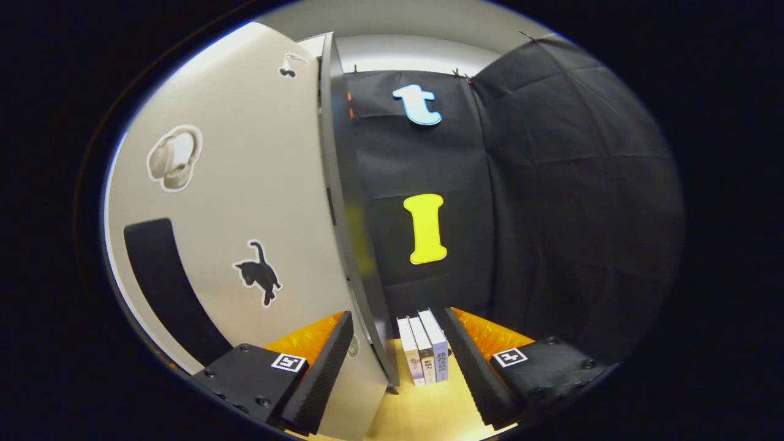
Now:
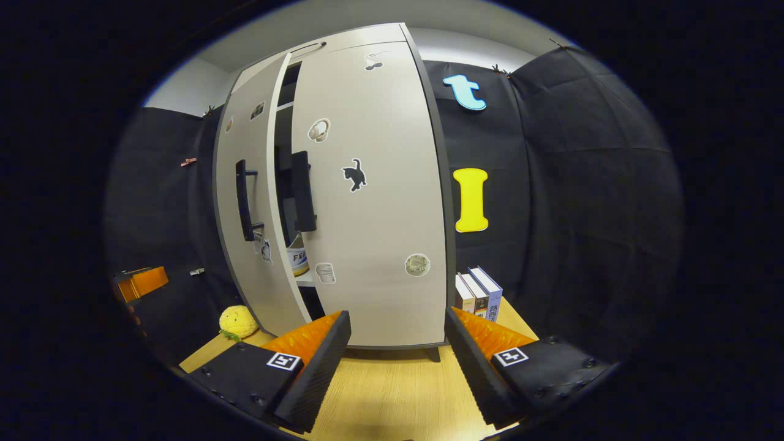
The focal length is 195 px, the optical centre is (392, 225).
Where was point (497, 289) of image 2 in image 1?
[443, 340]
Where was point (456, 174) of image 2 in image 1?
[405, 203]
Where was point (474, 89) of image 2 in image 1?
[428, 100]
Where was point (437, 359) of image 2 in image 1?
[395, 394]
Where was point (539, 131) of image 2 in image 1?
[503, 143]
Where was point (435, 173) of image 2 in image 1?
[336, 246]
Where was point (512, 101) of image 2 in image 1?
[473, 110]
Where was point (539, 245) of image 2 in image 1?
[507, 268]
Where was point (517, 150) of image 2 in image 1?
[478, 166]
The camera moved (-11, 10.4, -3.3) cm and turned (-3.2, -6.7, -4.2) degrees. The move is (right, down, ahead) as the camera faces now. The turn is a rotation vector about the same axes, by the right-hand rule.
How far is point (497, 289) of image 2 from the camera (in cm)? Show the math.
Same point in image 1: (443, 340)
Lens distortion: too large to triangulate
Estimated depth ≈ 36.8 cm
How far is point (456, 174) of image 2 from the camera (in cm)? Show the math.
Same point in image 1: (405, 203)
Lens distortion: too large to triangulate
Estimated depth ≈ 69.7 cm
